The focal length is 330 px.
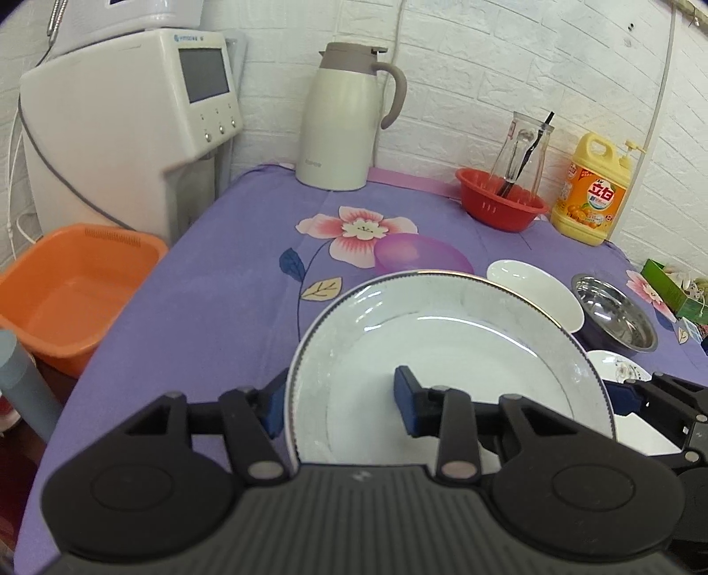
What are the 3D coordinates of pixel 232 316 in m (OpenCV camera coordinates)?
(-0.114, 0.020, 0.266)

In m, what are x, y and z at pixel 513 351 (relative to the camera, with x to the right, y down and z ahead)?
(0.084, 0.033, 0.171)

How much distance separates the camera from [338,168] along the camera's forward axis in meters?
0.514

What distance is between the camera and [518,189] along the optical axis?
1.709ft

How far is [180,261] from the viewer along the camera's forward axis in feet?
1.017

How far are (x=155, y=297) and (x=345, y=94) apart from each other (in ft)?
1.309

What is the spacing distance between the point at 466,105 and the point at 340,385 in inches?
24.59

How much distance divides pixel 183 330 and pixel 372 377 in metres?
0.180

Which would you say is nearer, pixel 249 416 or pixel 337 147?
pixel 249 416

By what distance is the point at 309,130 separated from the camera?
487 millimetres

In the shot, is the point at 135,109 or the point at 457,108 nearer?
the point at 135,109

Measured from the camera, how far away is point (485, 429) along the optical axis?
0.305 ft

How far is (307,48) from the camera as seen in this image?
1.612 ft

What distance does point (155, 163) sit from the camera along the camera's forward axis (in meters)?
0.398

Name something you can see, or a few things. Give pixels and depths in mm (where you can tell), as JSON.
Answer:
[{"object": "large white plate", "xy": [465, 350], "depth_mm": 168}, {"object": "orange basin", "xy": [75, 292]}]

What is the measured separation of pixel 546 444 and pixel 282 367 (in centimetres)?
20.4

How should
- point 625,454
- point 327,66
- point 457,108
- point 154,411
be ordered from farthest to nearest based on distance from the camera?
point 457,108 → point 327,66 → point 154,411 → point 625,454

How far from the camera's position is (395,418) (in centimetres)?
14.0
